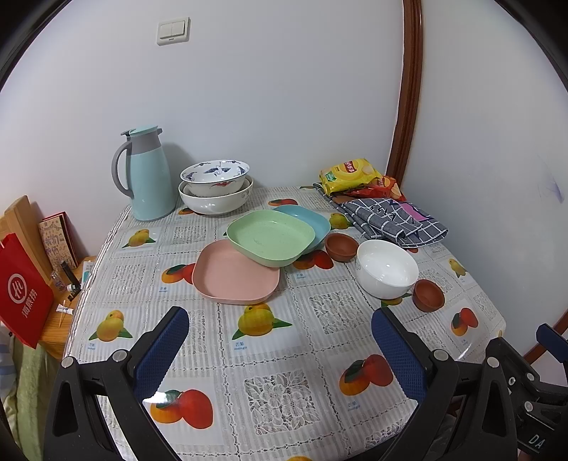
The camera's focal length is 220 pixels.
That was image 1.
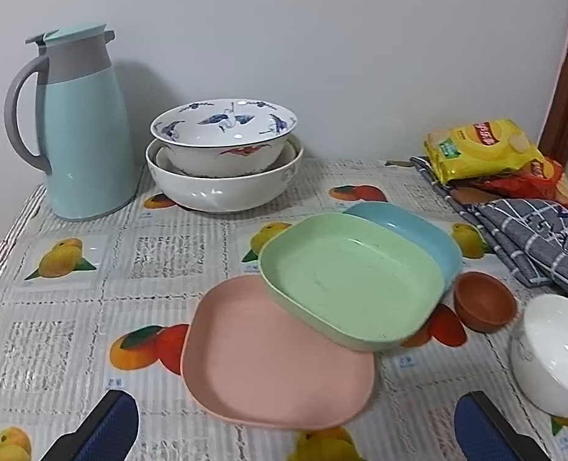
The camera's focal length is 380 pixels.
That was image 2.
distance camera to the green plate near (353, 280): 33 cm.
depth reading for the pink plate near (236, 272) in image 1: 37 cm.
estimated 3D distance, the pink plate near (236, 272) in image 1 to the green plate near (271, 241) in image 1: 9 cm.
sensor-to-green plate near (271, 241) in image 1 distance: 41 cm.
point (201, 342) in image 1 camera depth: 26 cm.
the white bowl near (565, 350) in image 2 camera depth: 28 cm.
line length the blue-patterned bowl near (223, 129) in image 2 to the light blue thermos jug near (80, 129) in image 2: 21 cm.
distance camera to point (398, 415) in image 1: 18 cm.
